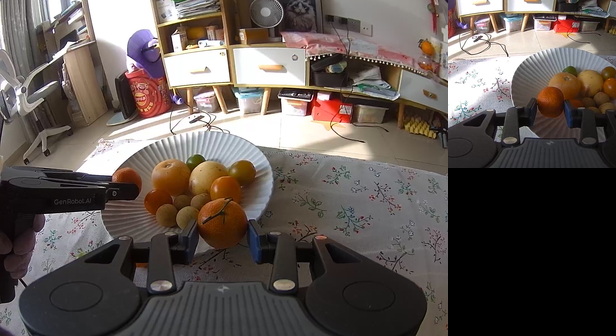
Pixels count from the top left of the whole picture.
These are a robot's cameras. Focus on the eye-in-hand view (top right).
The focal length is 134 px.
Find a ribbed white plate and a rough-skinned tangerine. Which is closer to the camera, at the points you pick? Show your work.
Ribbed white plate: at (525, 77), depth ≈ 20.8 cm
Rough-skinned tangerine: at (550, 102), depth ≈ 13.6 cm
Compare the depths: 13.6 < 20.8
Closer to the camera: rough-skinned tangerine
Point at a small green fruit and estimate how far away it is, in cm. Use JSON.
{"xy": [570, 70], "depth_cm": 23.1}
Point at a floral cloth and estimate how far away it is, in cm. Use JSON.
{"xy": [469, 84], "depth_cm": 21.2}
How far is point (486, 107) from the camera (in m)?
0.186
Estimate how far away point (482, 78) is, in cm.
22.9
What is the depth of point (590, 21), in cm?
116.2
